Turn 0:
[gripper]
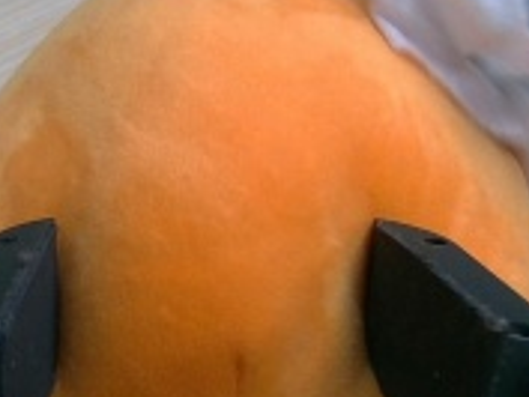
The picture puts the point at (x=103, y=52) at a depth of 10.3cm.
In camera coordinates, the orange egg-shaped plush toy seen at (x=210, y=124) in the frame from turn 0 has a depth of 9.5cm.
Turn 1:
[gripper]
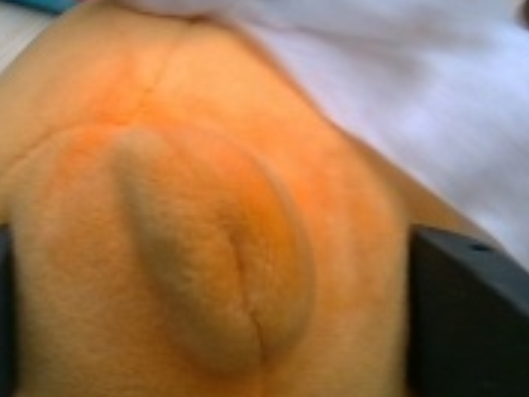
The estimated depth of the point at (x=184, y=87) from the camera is 10.0cm.
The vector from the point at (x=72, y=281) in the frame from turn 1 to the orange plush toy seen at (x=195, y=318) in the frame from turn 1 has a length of 1.6cm.
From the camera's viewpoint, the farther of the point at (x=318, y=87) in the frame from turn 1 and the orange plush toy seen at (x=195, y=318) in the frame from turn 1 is the point at (x=318, y=87) in the frame from turn 1.
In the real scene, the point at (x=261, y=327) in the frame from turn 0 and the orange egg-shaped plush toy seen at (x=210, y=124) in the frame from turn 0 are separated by 3.0cm, point to point.
